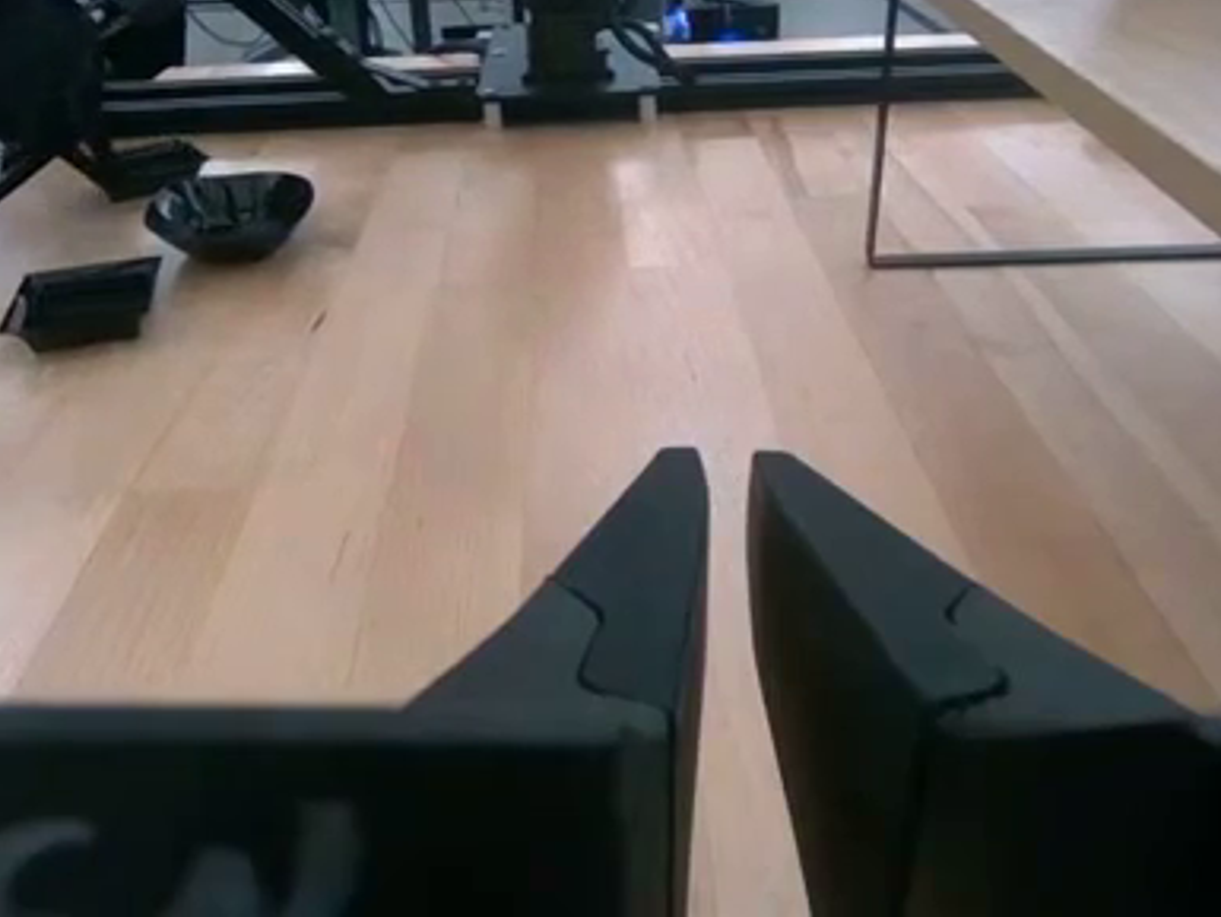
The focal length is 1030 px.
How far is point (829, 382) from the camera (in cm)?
43.4
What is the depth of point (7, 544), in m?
0.359
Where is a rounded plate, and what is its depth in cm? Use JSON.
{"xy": [229, 211], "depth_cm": 56.8}
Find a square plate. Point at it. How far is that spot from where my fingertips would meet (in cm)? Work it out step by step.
Where the fingertips would meet: pixel (728, 527), depth ≈ 10.9 cm
Square plate: pixel (87, 296), depth ≈ 49.4 cm
Forward = object depth − fingertip depth = 49.4 − 10.9 = 38.5 cm
Right of the fingertips ≈ -27.1 cm
Down from the fingertips ≈ -4.5 cm
Straight-line distance = √(forward² + right² + down²) = √(38.5² + (-27.1)² + (-4.5)²) = 47.3 cm
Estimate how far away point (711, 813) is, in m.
0.258
